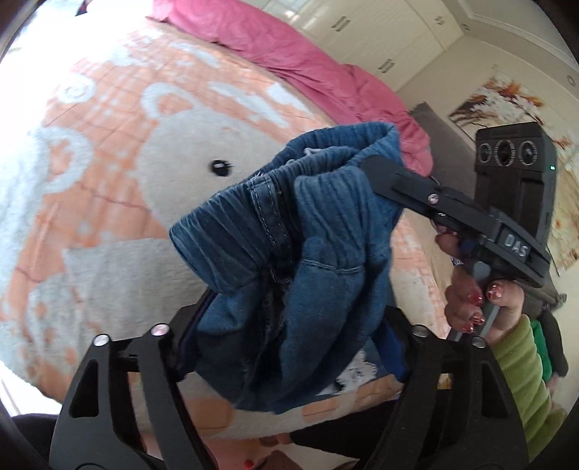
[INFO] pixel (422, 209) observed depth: 10 centimetres
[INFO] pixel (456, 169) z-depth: 129 centimetres
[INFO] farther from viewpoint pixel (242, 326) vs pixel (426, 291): pixel (426, 291)
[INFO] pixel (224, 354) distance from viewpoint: 9 centimetres
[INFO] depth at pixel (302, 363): 8 centimetres
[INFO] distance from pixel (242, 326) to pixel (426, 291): 49 centimetres
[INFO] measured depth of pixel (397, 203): 10 centimetres
